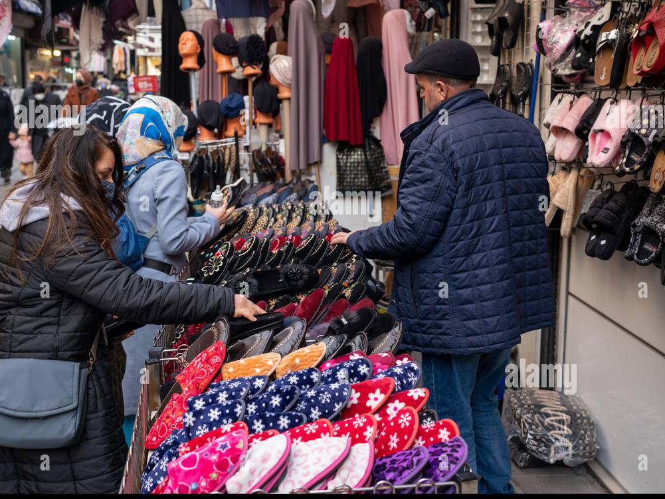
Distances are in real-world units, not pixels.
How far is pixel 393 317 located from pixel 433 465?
95 cm

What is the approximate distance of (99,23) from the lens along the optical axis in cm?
591

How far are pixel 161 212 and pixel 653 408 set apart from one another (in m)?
2.42

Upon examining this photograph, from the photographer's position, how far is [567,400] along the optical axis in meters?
4.40

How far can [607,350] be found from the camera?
4180mm

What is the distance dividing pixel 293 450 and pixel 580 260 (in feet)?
9.72

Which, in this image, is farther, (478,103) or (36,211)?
(478,103)

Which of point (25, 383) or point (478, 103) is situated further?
point (478, 103)

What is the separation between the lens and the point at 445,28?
6.30 meters

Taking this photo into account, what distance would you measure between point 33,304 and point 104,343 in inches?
11.8

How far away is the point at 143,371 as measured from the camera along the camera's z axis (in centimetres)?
270

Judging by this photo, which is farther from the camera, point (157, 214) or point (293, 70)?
point (293, 70)

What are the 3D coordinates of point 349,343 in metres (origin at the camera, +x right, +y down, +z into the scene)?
(0.05, 0.29, 2.49)

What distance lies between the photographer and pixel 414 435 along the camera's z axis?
6.48 ft

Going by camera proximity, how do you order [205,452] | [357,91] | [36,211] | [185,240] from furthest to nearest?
[357,91], [185,240], [36,211], [205,452]

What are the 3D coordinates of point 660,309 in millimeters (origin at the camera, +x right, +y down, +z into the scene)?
(1480, 270, 3612)

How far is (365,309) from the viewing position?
108 inches

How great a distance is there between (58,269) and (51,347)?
0.78 ft

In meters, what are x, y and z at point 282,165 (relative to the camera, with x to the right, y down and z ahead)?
(-0.40, -0.68, 6.46)

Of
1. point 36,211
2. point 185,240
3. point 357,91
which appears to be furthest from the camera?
point 357,91

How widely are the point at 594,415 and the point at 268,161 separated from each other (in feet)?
10.4

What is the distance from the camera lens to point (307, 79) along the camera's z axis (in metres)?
6.18

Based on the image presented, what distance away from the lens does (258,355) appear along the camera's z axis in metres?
2.42
